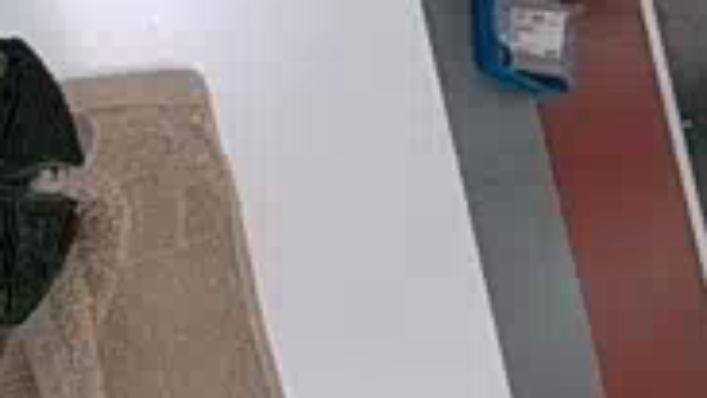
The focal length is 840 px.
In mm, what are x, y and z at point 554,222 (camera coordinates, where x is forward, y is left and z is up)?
(2116, -508, -58)

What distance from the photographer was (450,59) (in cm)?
189.5

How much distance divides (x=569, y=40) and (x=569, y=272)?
0.585 meters

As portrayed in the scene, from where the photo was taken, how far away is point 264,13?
0.378 m

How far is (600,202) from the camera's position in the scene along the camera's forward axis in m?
2.326

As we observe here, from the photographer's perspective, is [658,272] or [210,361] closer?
[210,361]

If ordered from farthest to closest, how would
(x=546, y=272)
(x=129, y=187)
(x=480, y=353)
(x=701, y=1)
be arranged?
(x=701, y=1) → (x=546, y=272) → (x=480, y=353) → (x=129, y=187)

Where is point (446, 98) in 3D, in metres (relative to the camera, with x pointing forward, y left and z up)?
(1.864, -0.207, 0.225)

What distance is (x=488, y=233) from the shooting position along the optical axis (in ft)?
6.202

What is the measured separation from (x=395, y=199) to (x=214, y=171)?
117 millimetres

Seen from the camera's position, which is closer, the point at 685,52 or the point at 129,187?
the point at 129,187

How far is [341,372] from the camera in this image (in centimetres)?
37.7

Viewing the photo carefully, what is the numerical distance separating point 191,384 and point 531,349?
172.4cm

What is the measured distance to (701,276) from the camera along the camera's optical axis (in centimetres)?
278.5

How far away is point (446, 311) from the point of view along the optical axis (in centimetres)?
43.6

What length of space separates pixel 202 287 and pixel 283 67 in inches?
4.52

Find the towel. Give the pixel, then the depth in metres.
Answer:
(175,245), 0.315 metres

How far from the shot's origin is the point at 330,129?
0.396 meters
